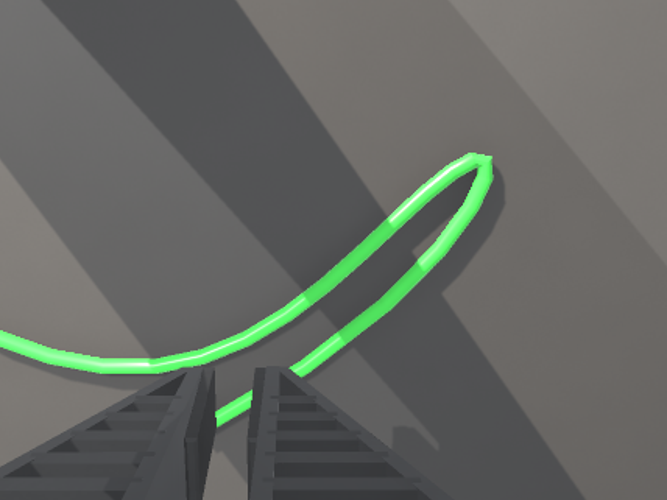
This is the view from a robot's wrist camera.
[request] Work out which of the point at column 641, row 14 and the point at column 395, row 388 is closer to the camera. Tell me briefly.
[reply] It looks like the point at column 641, row 14 is nearer.
[request] Compute the norm of the vector from the point at column 641, row 14 to the point at column 161, row 371. Tell me briefly.
[reply] Around 15.7 cm, point to point.
[request] I want to know how far the point at column 301, row 94 is from the camera. Tell me briefly.
[reply] It's 18.1 cm away.
[request] What's the z-distance of the point at column 161, row 371 from the camera? Tell me briefly.
[reply] Roughly 19.8 cm from the viewpoint.
[request] How far from the camera would you say the point at column 334, row 290 is? Tell me briefly.
[reply] Maybe 19.7 cm.
[request] What's the distance from my viewpoint to the point at column 628, row 184? Tell me briefly.
[reply] It's 19.1 cm away.
